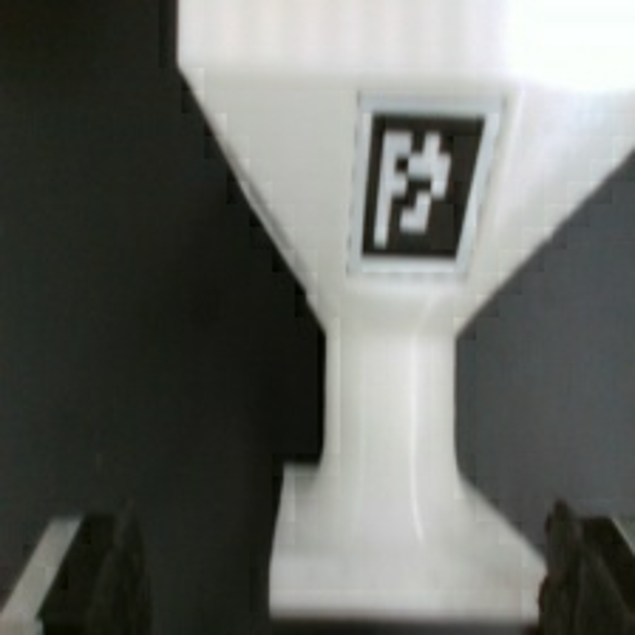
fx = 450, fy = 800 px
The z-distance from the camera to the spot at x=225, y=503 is 0.142 m.
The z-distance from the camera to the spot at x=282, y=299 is 0.152 m.
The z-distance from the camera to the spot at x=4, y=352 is 0.146 m.
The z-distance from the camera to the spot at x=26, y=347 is 0.147 m.
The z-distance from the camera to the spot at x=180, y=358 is 0.148 m.
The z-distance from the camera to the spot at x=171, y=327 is 0.150 m.
